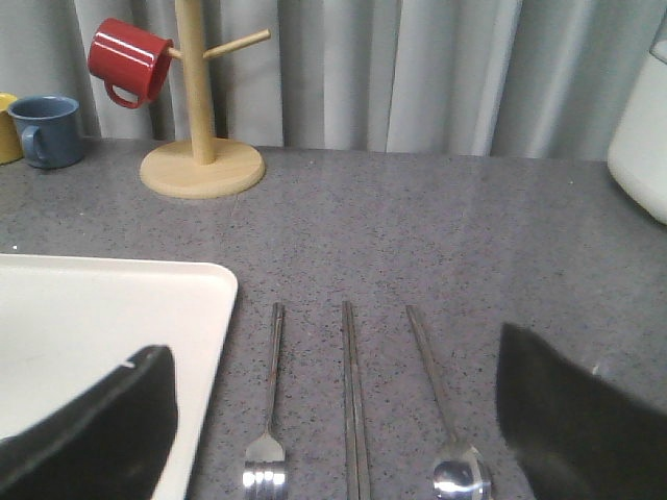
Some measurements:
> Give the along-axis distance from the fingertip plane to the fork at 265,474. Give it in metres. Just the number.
0.14
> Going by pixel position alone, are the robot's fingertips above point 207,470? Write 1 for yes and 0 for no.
1
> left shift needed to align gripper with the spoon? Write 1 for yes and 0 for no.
0
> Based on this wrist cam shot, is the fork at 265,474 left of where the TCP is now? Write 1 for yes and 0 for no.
1
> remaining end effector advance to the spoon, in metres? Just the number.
0.15
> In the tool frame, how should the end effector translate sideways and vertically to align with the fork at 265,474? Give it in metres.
0.04 left; 0.17 down
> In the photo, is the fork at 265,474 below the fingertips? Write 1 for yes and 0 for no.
1
